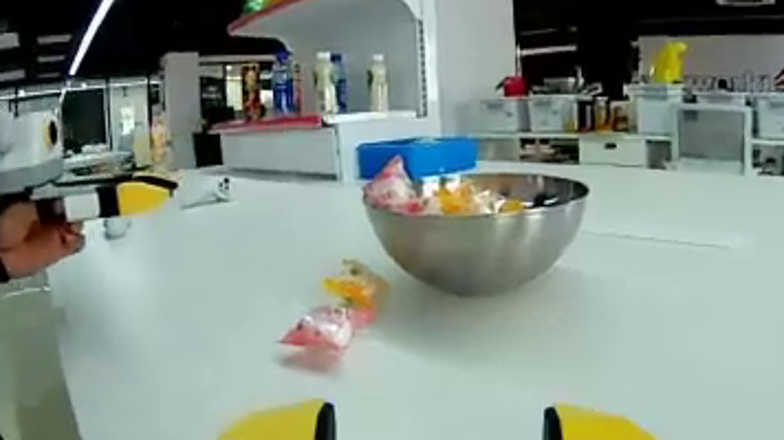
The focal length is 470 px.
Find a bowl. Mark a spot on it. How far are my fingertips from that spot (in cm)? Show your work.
Where the fingertips would meet: pixel (487, 374), depth ≈ 12.8 cm
Bowl: pixel (487, 254), depth ≈ 33.4 cm
Forward = object depth - fingertip depth = 33.4 - 12.8 = 20.6 cm
Right of the fingertips ≈ 1.7 cm
Down from the fingertips ≈ -0.5 cm
Distance = sqrt(forward^2 + right^2 + down^2) = sqrt(20.6^2 + 1.7^2 + (-0.5)^2) = 20.7 cm
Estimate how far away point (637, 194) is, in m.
0.799
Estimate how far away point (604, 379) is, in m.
0.254
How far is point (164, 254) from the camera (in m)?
0.551
